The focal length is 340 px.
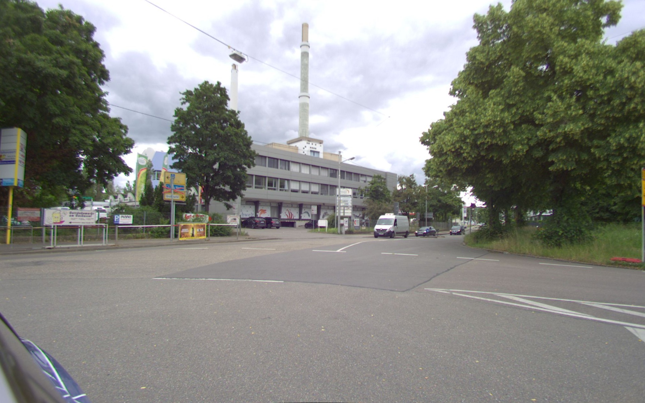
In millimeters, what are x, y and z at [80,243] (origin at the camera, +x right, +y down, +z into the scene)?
(-10156, 1796, 14385)

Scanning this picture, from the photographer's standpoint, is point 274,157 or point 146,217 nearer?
point 146,217

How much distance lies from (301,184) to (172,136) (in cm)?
3500

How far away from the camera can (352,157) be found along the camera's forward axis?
36775mm

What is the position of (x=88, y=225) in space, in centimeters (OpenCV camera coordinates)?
(-1231, 133, 1805)

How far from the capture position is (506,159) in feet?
52.0

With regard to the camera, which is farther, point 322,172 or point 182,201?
point 322,172

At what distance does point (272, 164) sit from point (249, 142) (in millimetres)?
33848

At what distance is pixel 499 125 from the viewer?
49.6 ft

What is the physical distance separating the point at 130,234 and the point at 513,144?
21.5 m

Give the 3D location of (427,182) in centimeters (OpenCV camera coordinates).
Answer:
(2493, -386, 7604)

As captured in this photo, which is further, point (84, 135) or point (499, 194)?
point (499, 194)

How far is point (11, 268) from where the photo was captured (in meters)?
8.75

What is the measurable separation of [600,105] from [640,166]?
2.87m

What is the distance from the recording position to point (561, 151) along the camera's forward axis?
46.0ft

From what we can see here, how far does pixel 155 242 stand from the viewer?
1840 centimetres

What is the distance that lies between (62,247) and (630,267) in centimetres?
2191

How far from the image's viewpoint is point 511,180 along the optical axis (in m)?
21.8

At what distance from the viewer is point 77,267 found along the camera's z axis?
355 inches

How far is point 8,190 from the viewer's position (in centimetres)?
1710

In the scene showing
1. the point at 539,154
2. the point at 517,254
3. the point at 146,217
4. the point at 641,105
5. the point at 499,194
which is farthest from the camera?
the point at 499,194

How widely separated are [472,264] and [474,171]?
30.2 feet

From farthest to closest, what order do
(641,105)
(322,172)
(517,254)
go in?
(322,172), (517,254), (641,105)
